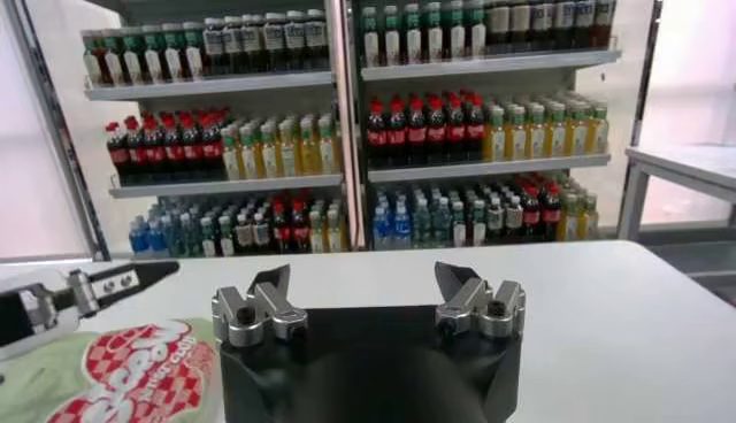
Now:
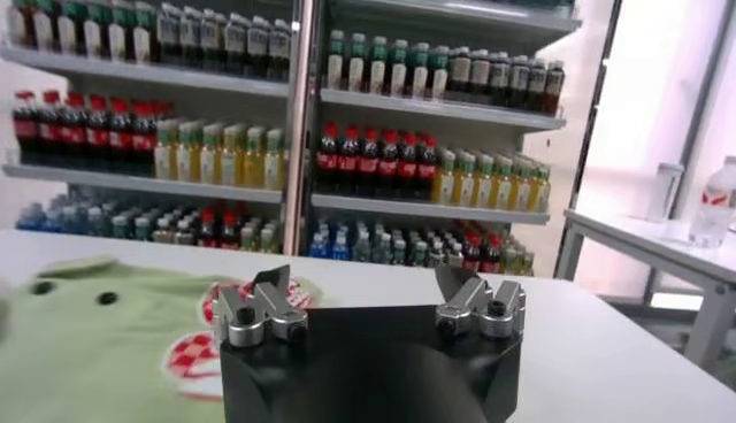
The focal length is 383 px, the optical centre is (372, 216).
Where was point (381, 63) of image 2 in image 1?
[416, 31]
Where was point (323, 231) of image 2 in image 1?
[383, 204]
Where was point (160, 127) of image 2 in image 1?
[223, 133]
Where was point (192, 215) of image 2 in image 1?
[264, 206]
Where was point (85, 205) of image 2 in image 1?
[176, 212]
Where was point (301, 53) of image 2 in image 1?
[336, 38]
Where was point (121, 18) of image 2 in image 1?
[173, 41]
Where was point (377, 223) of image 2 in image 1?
[433, 188]
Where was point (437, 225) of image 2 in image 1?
[493, 180]
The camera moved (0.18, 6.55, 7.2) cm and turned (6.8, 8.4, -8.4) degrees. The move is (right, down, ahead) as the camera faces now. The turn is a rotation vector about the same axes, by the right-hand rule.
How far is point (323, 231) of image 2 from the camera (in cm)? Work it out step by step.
Match in image 1: (383, 204)
Lens distortion: small
Without the rotation = (383, 204) rotated by (-6.8, -8.4, 8.4) degrees = (325, 247)
Disparity in y = 247 - 231 = 16 px
Pixels from centre = 247 - 216 = 31 px
Depth = (focal length × move down - pixels from centre × move ahead) / disparity = (383 × 6.55 - 31 × 7.2) / 16 = (2508.65 - 223.2) / 16 = 2285.45 / 16 = 142.8 cm
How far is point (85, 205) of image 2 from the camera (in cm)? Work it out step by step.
Match in image 1: (176, 212)
Lens distortion: small
Without the rotation = (176, 212) rotated by (-6.8, -8.4, 8.4) degrees = (98, 223)
Disparity in y = 223 - 205 = 18 px
Pixels from centre = 223 - 216 = 7 px
Depth = (focal length × move down - pixels from centre × move ahead) / disparity = (383 × 6.55 - 7 × 7.2) / 18 = (2508.65 - 50.4) / 18 = 2458.25 / 18 = 136.6 cm
